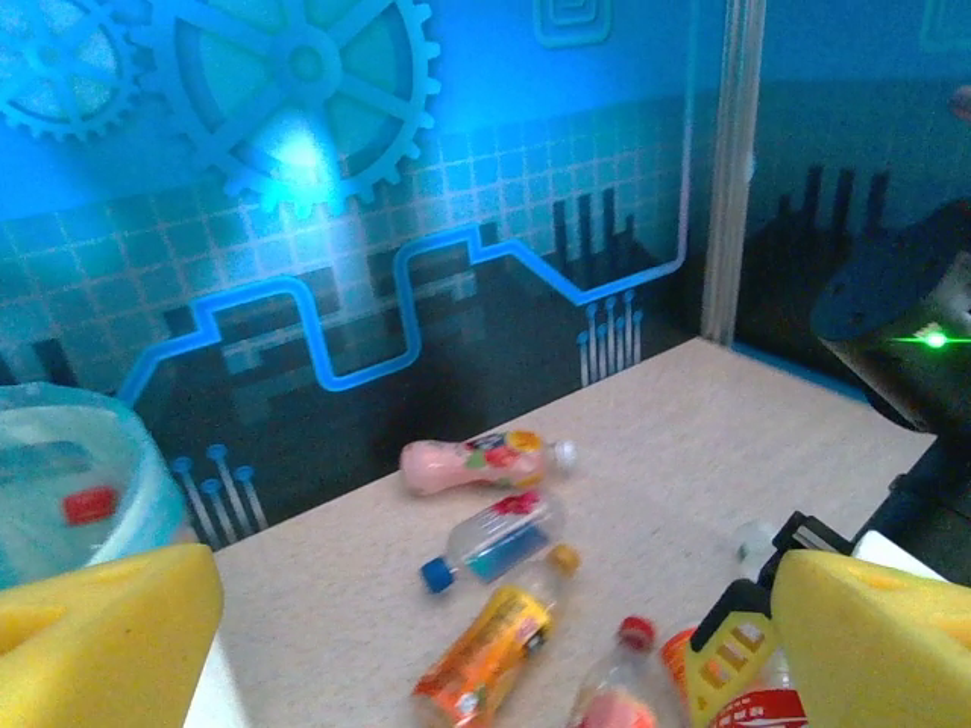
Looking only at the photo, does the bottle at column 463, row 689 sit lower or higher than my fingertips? lower
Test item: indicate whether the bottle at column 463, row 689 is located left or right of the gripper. left
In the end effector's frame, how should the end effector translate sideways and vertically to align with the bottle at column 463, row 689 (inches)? left 0.9 in, then down 13.8 in
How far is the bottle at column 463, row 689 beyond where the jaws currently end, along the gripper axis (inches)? 8.6 in
